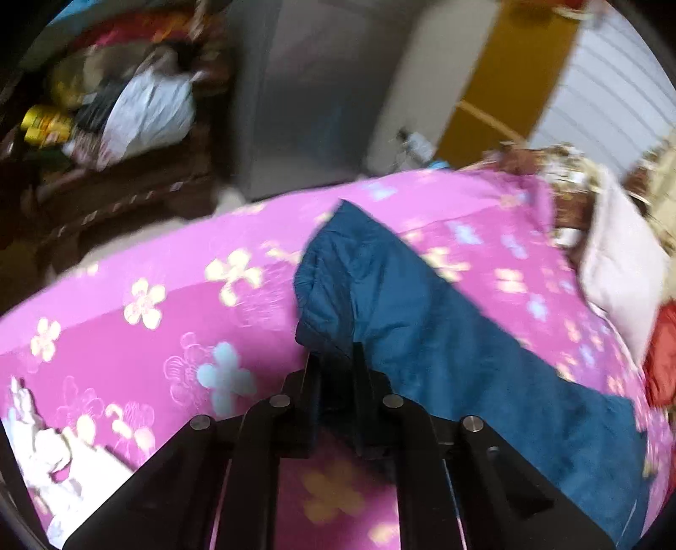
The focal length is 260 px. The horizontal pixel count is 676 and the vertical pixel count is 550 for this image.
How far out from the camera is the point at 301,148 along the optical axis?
0.904m

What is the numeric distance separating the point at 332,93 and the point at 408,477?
0.998 metres

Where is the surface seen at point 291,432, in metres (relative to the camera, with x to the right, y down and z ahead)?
(-0.013, 0.042, 0.065)

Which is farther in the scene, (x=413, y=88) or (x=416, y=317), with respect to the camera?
(x=413, y=88)

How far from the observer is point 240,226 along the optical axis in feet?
0.656

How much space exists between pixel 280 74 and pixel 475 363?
82.5cm

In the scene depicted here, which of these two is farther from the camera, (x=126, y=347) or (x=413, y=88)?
(x=413, y=88)

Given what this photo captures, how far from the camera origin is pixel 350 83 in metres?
0.737

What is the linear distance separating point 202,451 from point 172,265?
0.149 meters

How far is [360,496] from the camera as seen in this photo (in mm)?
105

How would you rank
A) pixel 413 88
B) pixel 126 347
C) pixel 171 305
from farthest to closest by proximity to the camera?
pixel 413 88 → pixel 171 305 → pixel 126 347

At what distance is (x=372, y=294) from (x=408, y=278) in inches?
1.30

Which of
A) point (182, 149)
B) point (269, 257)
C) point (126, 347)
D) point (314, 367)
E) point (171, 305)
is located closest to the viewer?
point (314, 367)

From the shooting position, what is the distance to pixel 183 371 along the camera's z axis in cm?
12.2

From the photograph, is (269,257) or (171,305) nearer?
(171,305)

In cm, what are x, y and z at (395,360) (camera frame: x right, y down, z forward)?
(3.3, 4.3, 14.1)

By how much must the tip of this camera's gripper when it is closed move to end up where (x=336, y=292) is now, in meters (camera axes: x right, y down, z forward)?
(0.000, -0.030, 0.007)

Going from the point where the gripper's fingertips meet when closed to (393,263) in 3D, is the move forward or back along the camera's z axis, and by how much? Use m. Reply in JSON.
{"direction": "forward", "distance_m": 0.034}

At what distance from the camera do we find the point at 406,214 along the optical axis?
10.48 inches

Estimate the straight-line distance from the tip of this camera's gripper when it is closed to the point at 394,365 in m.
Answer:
0.035

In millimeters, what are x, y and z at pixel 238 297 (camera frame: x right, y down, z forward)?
(-65, 8, 161)

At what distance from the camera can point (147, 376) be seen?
11.2 cm

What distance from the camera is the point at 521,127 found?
646 millimetres

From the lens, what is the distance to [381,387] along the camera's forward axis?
0.084 m

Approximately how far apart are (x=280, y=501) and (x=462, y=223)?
31.6cm

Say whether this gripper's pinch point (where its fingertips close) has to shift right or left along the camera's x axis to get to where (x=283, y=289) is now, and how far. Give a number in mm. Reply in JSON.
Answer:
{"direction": "left", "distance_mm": 37}

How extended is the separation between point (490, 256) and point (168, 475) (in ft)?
1.042
